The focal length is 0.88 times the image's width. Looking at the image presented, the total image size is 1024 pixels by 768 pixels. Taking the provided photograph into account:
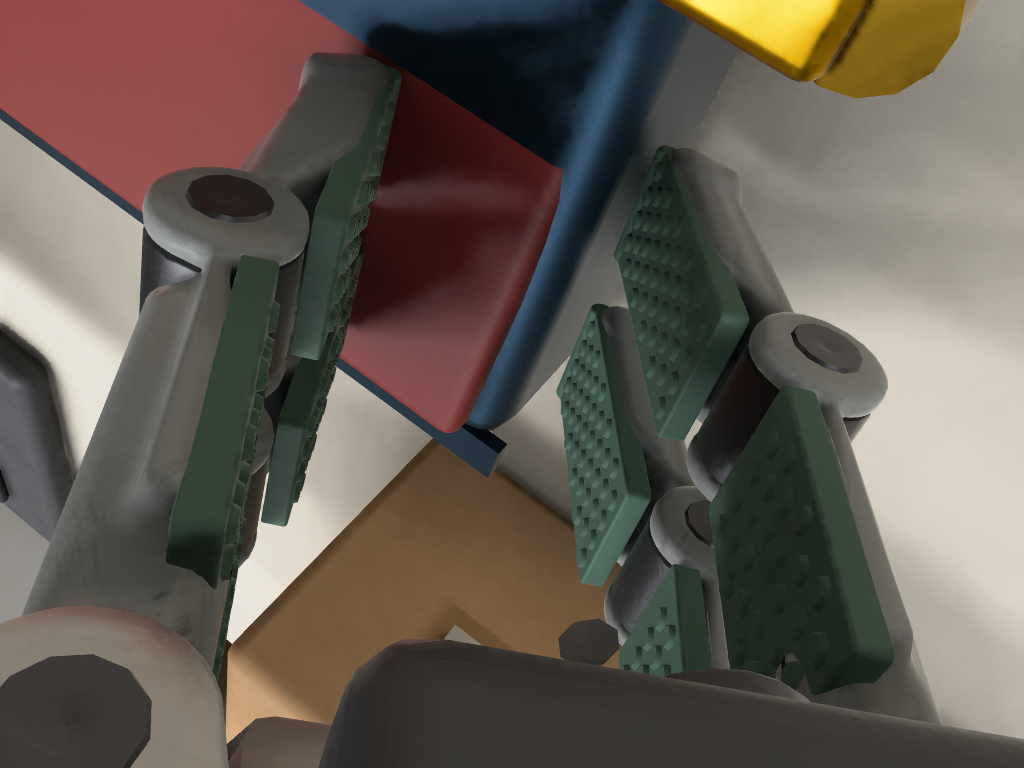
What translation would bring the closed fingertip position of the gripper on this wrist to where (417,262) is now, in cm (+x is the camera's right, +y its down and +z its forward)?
(-1.2, -0.8, 1.1)

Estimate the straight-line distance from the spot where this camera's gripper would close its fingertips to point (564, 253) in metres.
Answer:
0.015

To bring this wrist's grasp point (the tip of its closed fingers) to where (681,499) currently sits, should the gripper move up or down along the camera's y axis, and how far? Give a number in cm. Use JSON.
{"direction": "down", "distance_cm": 2.7}

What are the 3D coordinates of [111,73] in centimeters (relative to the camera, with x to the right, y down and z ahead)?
(-7.1, -5.5, 16.1)

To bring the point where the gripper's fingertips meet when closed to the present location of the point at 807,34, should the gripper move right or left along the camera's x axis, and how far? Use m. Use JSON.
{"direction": "right", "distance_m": 0.027}

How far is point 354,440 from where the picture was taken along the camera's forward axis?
0.303 m

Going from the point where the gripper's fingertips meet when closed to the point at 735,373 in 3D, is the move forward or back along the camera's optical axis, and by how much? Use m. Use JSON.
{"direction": "back", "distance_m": 0.031}

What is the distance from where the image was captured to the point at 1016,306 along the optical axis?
0.153 meters

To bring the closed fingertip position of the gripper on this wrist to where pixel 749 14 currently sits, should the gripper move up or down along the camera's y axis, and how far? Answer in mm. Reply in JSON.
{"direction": "up", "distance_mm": 18}

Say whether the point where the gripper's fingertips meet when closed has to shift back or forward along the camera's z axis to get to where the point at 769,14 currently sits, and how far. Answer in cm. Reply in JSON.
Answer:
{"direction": "back", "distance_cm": 6.5}

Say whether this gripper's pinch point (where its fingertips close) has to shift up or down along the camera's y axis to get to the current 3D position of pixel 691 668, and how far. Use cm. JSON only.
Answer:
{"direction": "down", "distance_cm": 4.3}

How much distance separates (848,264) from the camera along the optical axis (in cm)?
16.5

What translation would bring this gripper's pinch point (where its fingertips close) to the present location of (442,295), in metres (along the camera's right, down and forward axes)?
(-0.008, -0.003, 0.012)

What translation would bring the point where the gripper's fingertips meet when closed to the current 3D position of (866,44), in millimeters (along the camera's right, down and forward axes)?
(31, -15, -65)

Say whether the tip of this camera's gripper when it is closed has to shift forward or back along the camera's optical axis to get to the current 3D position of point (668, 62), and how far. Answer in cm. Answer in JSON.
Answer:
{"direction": "back", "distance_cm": 2.2}

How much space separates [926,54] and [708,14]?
0.017 metres

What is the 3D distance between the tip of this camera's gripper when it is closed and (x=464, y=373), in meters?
0.021

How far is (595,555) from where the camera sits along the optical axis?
0.129 meters
